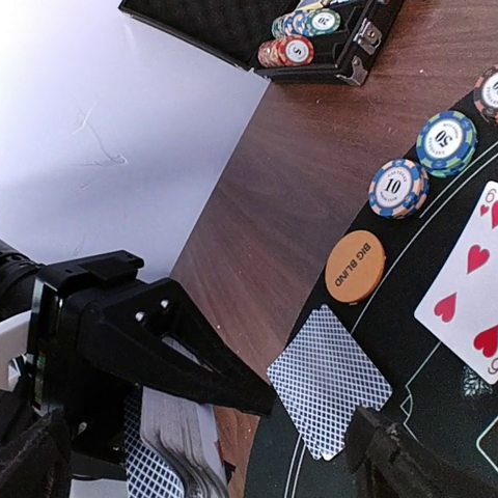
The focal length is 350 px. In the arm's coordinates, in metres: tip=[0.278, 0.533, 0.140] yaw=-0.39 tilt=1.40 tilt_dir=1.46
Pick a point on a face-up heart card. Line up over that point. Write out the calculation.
Face-up heart card: pixel (475, 306)
Spot straight below the gripper: (413, 446)
Offset right in the picture ≈ 0.058 m
Offset up in the picture ≈ 0.046 m
Picture right, in the arm's axes = (cos(yaw), sin(yaw)) = (cos(-0.39), sin(-0.39)) = (0.925, -0.380)
Picture up, in the arm's axes = (-sin(yaw), cos(yaw)) = (0.380, 0.925)
Move = offset right × picture right + offset up × picture up = 0.058 × (0.925, -0.380) + 0.046 × (0.380, 0.925) = (0.071, 0.021) m
Target = tip + move = (0.278, 0.533) + (0.071, 0.021) = (0.349, 0.554) m
Distance to move = √(0.071² + 0.021²) = 0.074 m
Already lined up (within 0.02 m)? 0.074 ≥ 0.02, so no
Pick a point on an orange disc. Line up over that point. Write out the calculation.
Orange disc: pixel (356, 264)
Spot straight below the gripper: (413, 446)
Offset right in the picture ≈ 0.006 m (measured parallel to the ground, though from here the point appears left of the landing spot)
Offset up in the picture ≈ 0.117 m
Picture right, in the arm's axes = (cos(yaw), sin(yaw)) = (cos(-0.39), sin(-0.39)) = (0.925, -0.380)
Picture up, in the arm's axes = (-sin(yaw), cos(yaw)) = (0.380, 0.925)
Move = offset right × picture right + offset up × picture up = 0.006 × (0.925, -0.380) + 0.117 × (0.380, 0.925) = (0.050, 0.106) m
Target = tip + move = (0.278, 0.533) + (0.050, 0.106) = (0.328, 0.639) m
Distance to move = √(0.050² + 0.106²) = 0.117 m
Already lined up (within 0.02 m)? 0.117 ≥ 0.02, so no
